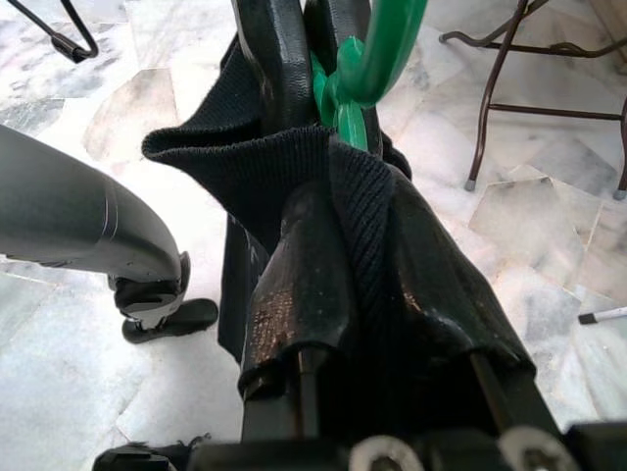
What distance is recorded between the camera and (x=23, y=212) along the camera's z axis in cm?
27.5

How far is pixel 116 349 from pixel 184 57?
0.878 m

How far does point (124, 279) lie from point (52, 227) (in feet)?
0.635

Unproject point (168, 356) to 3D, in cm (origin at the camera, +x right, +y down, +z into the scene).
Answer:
(-30.7, 26.3, 82.6)

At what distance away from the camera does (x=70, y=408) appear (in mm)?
775

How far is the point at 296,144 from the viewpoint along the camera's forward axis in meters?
0.083

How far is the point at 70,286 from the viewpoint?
87.9 centimetres

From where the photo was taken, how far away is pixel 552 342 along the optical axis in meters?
0.920

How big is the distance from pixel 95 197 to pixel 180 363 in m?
0.578

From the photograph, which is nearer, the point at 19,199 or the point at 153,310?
the point at 19,199

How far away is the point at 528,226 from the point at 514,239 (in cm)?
6.6

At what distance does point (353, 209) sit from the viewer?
6.6cm

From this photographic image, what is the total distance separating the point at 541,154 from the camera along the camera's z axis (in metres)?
1.168

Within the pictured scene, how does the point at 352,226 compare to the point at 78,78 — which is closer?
the point at 352,226

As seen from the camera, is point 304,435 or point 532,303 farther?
point 532,303

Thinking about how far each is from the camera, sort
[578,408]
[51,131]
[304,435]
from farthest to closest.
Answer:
[51,131]
[578,408]
[304,435]

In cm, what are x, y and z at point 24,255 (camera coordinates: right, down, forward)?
(-22.8, 1.9, 30.9)

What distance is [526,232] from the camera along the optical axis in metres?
1.044

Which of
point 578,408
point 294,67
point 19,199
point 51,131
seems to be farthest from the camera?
point 51,131

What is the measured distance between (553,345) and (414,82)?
848mm

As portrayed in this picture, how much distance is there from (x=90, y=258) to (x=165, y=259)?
10.9cm

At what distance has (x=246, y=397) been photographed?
0.228 ft

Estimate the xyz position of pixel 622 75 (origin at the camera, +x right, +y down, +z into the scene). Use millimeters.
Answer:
(1090, -552, 1377)
